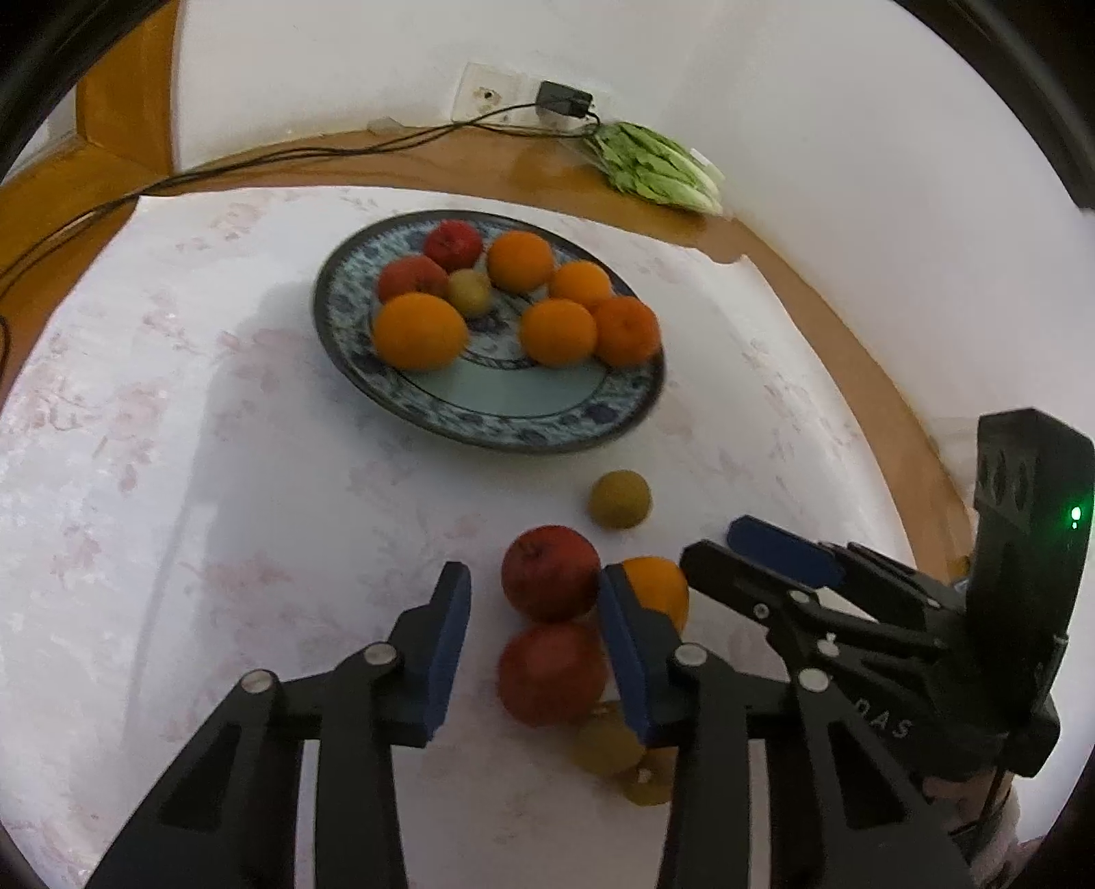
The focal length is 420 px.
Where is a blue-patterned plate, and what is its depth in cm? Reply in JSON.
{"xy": [496, 399], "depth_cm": 17.4}
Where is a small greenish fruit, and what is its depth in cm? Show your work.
Location: (621, 501)
Edge pixels: (589, 499), (651, 499)
Size in pixels = 651 - 589 = 62 px
Actual size ≈ 2.4 cm
Depth = focal length · actual size / size in pixels = 420 · 2.4 / 62 = 16.3 cm
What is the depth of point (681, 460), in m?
0.200
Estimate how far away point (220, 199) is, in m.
0.204
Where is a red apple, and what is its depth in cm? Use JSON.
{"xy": [549, 569], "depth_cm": 11.2}
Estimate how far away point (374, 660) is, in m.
0.073
